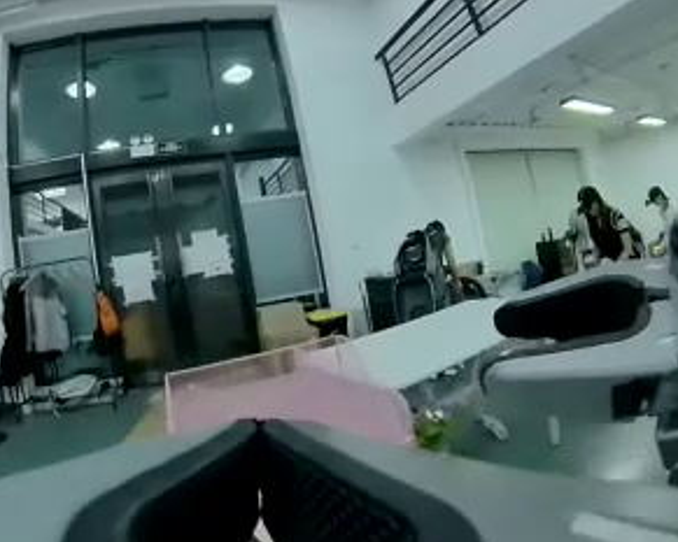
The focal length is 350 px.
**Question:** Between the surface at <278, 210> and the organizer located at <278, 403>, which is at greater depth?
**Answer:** The more distant is the surface at <278, 210>.

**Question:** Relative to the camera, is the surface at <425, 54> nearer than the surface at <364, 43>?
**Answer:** Yes

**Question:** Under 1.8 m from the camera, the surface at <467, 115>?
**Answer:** No

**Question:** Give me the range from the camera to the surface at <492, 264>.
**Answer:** Somewhere near 4.86 m.

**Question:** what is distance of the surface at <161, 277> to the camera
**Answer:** Roughly 3.44 m.

